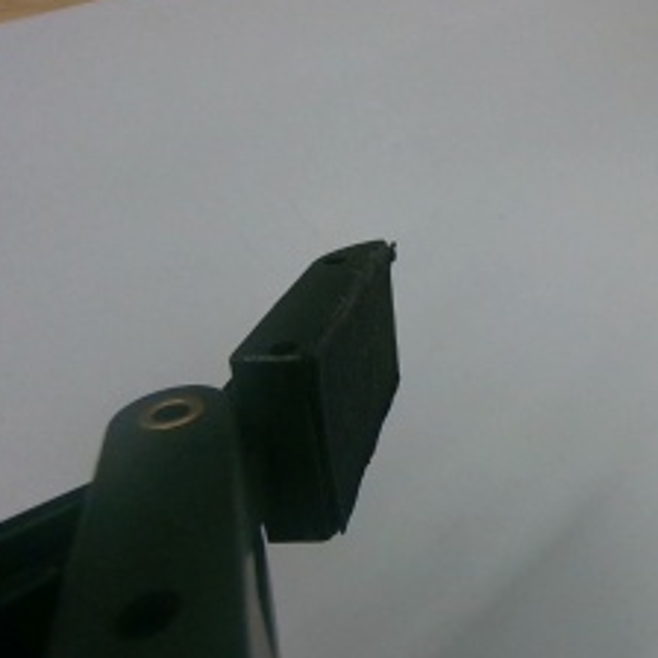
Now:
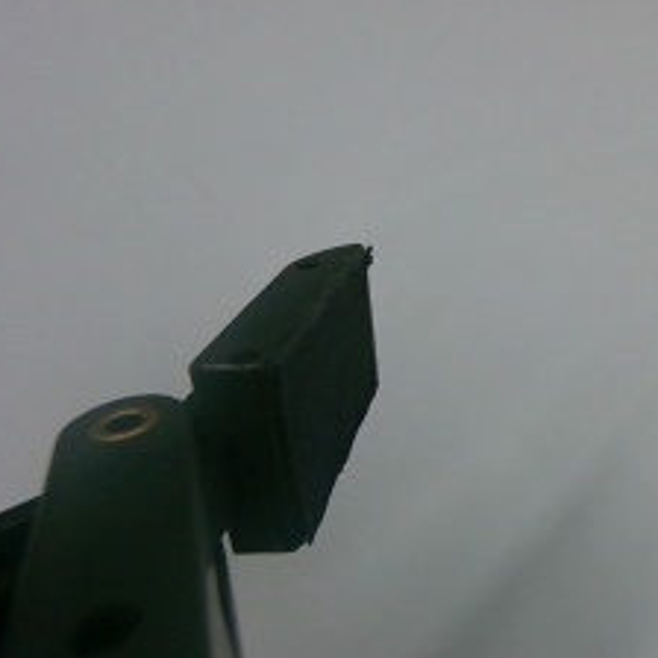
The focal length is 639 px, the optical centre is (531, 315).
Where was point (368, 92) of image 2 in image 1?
[470, 122]
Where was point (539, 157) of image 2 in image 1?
[649, 193]
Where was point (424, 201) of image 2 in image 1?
[536, 238]
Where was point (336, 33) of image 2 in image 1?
[433, 60]
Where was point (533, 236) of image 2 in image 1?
[651, 279]
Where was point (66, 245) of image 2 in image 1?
[180, 279]
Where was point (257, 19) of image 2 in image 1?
[354, 44]
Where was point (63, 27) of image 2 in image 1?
[166, 52]
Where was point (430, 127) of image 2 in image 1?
[536, 160]
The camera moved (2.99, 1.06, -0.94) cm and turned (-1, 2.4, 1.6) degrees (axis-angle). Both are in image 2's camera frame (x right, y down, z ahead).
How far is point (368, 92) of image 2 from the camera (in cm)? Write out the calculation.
Match in image 1: (470, 122)
Lens distortion: small
Without the rotation = (470, 122) rotated by (1, -2.4, -1.6) degrees = (437, 111)
Disparity in x = 437 − 368 = 69 px
Pixels from centre = 437 − 531 = -94 px
Depth = (focal length × move right − pixels from centre × move ahead) ÷ disparity = (639 × 2.99 − (-94) × (-0.94)) ÷ 69 = (1910.61 − 88.36) ÷ 69 = 1822.25 ÷ 69 = 26.4 cm
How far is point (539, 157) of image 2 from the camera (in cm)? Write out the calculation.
Match in image 1: (649, 193)
Lens distortion: small
Without the rotation = (649, 193) rotated by (1, -2.4, -1.6) degrees = (618, 179)
Disparity in x = 618 − 539 = 79 px
Pixels from centre = 618 − 531 = 87 px
Depth = (focal length × move right − pixels from centre × move ahead) ÷ disparity = (639 × 2.99 − 87 × (-0.94)) ÷ 79 = (1910.61 − (-81.78)) ÷ 79 = 1992.39 ÷ 79 = 25.2 cm
